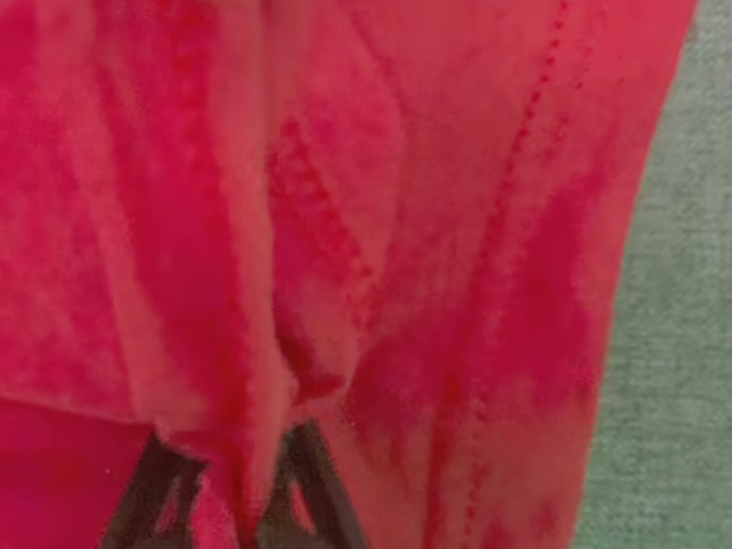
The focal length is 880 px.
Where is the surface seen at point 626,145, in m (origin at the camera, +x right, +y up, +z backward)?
(0.032, 0.016, -0.116)

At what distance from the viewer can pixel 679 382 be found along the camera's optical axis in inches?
4.71

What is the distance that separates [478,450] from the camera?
0.11 meters

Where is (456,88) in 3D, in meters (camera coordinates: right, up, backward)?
(0.011, 0.023, -0.111)

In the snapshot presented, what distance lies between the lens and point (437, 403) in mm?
109

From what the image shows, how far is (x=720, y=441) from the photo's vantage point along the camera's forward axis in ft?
0.39

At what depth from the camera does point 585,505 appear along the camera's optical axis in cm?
11.9

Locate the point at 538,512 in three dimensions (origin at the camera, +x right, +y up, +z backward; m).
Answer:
(0.021, -0.030, -0.114)

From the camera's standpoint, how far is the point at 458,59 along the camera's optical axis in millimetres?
111

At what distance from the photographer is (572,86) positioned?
11.3cm

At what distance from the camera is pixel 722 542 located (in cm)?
12.0

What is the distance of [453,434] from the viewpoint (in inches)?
4.29

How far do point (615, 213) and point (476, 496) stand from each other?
0.130ft
